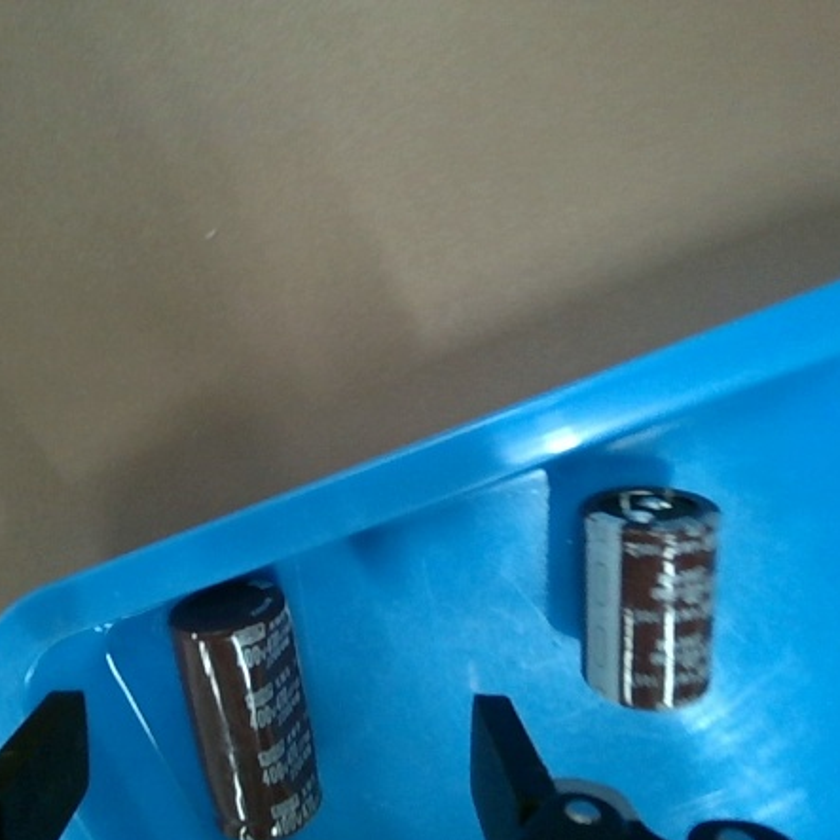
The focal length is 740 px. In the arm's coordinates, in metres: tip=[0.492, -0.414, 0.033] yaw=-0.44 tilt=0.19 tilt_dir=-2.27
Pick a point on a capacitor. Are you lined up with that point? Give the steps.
Capacitor: at (232, 630)
Spot straight below the gripper: (286, 694)
Gap right in the image: about -0.011 m
Gap up in the image: about 0.020 m
Image right, in the arm's axes = (cos(yaw), sin(yaw)) = (cos(-0.44), sin(-0.44)) = (0.905, -0.426)
Image up, in the arm's axes = (-sin(yaw), cos(yaw)) = (0.426, 0.905)
Move = gap right * image right + gap up * image up = -0.011 * (0.905, -0.426) + 0.020 * (0.426, 0.905) = (-0.001, 0.023) m
Goal = tip + move = (0.492, -0.414) + (-0.001, 0.023) = (0.491, -0.391) m
Length of the move = sqrt((-0.001)^2 + 0.023^2) = 0.023 m
Lined up (within 0.02 m)? 0.023 >= 0.02, so no
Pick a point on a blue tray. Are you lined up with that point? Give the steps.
Blue tray: at (421, 564)
Spot straight below the gripper: (286, 694)
Gap right in the image: about 0.035 m
Gap up in the image: about 0.026 m
Image right, in the arm's axes = (cos(yaw), sin(yaw)) = (cos(-0.44), sin(-0.44)) = (0.905, -0.426)
Image up, in the arm's axes = (-sin(yaw), cos(yaw)) = (0.426, 0.905)
Move = gap right * image right + gap up * image up = 0.035 * (0.905, -0.426) + 0.026 * (0.426, 0.905) = (0.043, 0.009) m
Goal = tip + move = (0.492, -0.414) + (0.043, 0.009) = (0.535, -0.405) m
Length of the move = sqrt(0.043^2 + 0.009^2) = 0.044 m
Lined up (within 0.02 m)? 0.044 >= 0.02, so no
